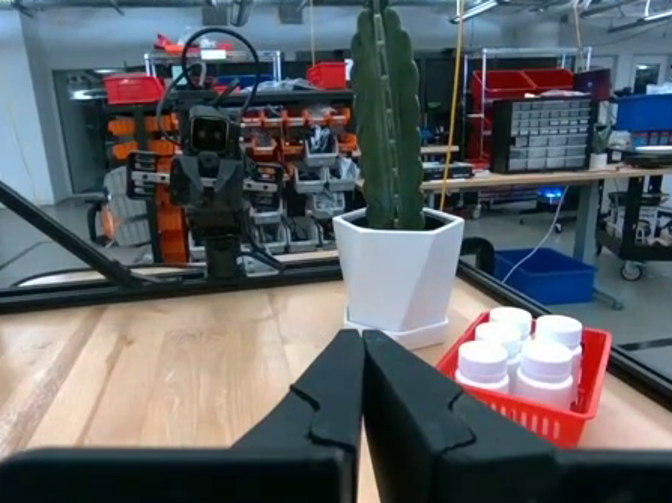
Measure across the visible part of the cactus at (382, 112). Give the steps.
Actual span: about 6.5 cm
Opposite edges: (355, 113), (418, 111)
Apparent span = sqrt((418 - 355)^2 + (113 - 111)^2) = 63 px
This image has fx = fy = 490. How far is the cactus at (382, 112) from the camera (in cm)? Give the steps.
Depth = focal length * actual span / apparent span = 490 * 6.5 / 63 = 50.6 cm
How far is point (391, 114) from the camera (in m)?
0.49
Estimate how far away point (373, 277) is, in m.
0.51
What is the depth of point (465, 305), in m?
0.65
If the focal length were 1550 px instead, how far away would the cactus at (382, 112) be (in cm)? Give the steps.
Depth = focal length * actual span / apparent span = 1550 * 6.5 / 63 = 159.9 cm
